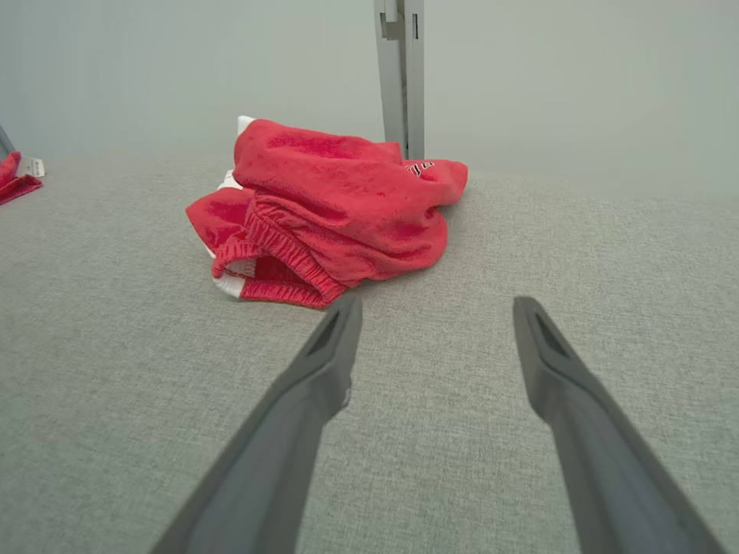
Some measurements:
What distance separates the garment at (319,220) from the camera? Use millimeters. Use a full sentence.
The garment at (319,220) has a depth from the camera of 214 millimeters.
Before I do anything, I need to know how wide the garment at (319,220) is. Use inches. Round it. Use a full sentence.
The breadth of the garment at (319,220) is about 4 inches.
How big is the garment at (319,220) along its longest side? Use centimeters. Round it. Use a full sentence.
The longest measurement of the garment at (319,220) is around 17 centimeters.
